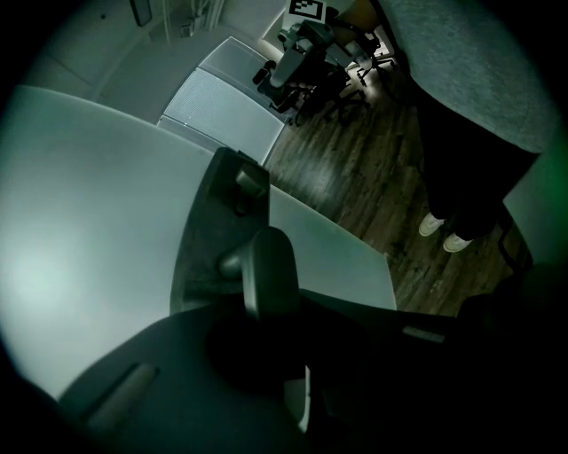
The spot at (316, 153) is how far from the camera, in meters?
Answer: roughly 1.518 meters
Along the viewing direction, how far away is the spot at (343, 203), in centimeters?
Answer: roughly 108.2 centimeters
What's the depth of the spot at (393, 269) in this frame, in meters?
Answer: roughly 0.668 meters
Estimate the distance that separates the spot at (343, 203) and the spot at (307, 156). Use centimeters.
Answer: roughly 93.7 centimeters
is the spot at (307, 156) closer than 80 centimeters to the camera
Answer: no
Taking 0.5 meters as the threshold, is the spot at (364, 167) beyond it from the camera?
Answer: yes
